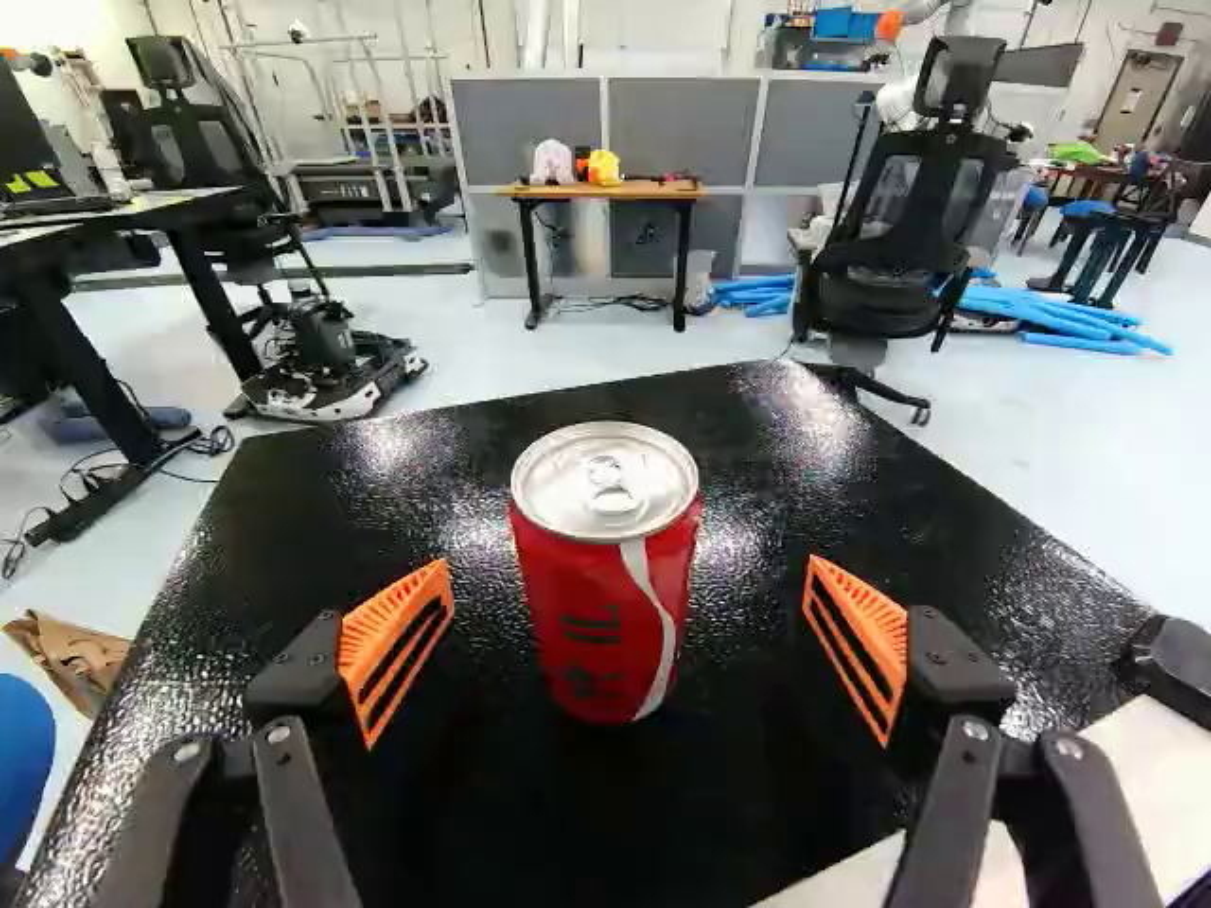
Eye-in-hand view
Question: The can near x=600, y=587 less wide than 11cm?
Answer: yes

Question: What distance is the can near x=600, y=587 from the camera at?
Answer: about 12.1cm

